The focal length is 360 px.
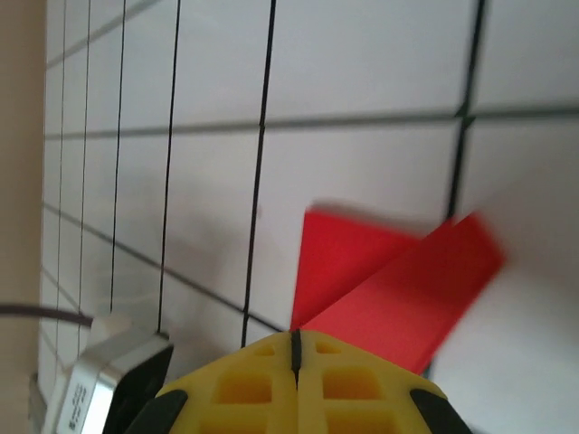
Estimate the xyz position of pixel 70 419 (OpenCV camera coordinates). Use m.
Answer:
(-0.093, 0.084, 0.149)

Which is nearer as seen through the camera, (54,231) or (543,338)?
(543,338)

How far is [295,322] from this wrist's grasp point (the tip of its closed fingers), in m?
0.075

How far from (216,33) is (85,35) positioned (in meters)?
0.267

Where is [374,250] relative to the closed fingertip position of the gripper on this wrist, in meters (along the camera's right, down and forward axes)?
(0.030, -0.023, 0.044)

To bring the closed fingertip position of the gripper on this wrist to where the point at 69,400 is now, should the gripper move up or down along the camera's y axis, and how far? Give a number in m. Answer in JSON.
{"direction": "down", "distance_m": 0.042}

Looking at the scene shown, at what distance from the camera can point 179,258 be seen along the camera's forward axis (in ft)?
0.804

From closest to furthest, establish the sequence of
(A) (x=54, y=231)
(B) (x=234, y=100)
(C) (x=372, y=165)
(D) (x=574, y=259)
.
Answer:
(D) (x=574, y=259)
(C) (x=372, y=165)
(B) (x=234, y=100)
(A) (x=54, y=231)

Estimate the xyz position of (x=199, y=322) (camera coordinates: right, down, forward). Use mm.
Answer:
(-57, 65, 228)

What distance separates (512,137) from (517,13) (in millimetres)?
36

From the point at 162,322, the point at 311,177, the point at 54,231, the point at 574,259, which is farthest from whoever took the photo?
the point at 54,231

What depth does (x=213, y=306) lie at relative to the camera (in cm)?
21.6

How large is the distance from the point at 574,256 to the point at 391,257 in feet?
0.177

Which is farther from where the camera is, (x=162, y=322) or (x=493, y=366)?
(x=162, y=322)

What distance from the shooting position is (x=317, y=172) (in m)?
0.157

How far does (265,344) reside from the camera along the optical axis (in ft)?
0.270

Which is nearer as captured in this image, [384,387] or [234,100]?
[384,387]

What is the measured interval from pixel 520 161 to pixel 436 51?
47 mm

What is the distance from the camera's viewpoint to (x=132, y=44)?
297 millimetres

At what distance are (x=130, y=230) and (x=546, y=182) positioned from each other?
292 millimetres

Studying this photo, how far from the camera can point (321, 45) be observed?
154 mm

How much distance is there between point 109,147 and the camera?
336mm

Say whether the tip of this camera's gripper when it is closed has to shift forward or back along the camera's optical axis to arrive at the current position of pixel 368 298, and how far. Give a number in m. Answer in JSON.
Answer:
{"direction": "forward", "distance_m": 0.045}

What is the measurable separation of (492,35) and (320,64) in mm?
69

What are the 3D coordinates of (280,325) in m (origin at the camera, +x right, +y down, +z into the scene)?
(-0.004, 0.051, 0.175)

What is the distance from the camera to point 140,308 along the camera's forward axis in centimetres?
29.1

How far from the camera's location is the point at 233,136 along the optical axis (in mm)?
199
